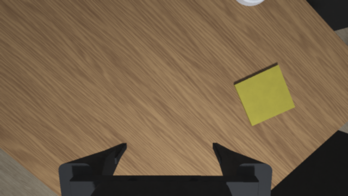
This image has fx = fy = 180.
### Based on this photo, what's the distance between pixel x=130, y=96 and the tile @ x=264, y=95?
30.3 centimetres

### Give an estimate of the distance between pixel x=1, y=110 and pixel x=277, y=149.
65.7 centimetres

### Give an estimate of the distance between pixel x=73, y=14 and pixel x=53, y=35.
6.7 centimetres

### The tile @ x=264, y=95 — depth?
40.7 centimetres

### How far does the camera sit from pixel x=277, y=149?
43.1 centimetres

